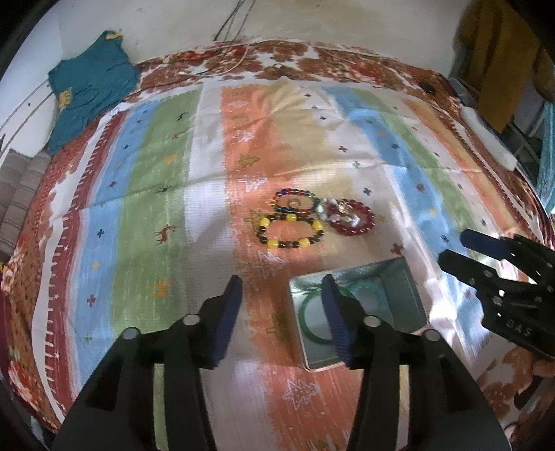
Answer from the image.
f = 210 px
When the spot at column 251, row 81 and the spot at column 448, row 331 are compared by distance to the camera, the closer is the spot at column 448, row 331.
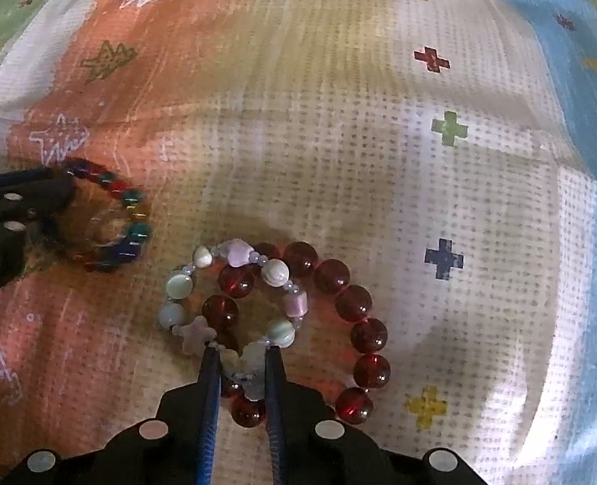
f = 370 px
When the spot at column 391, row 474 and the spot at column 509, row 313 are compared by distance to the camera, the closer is the spot at column 391, row 474.
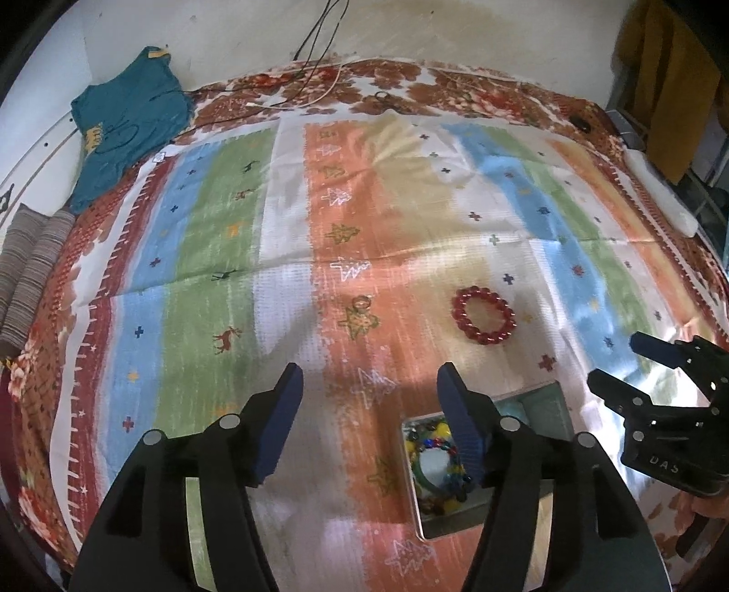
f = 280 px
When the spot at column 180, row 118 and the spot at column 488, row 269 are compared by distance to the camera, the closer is the spot at column 488, row 269.
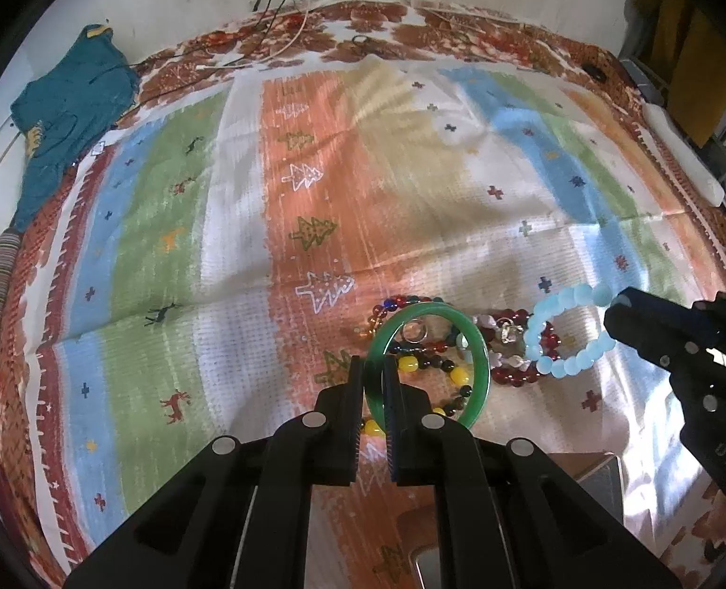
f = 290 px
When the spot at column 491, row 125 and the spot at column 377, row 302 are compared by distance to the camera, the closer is the spot at column 377, row 302.
